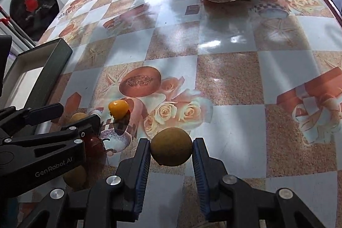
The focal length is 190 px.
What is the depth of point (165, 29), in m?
0.25
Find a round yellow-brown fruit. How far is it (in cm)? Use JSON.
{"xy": [172, 151], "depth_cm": 11.1}
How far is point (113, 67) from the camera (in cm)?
24.3
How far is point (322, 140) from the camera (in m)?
0.12
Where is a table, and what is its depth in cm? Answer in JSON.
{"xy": [237, 77], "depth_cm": 17.6}
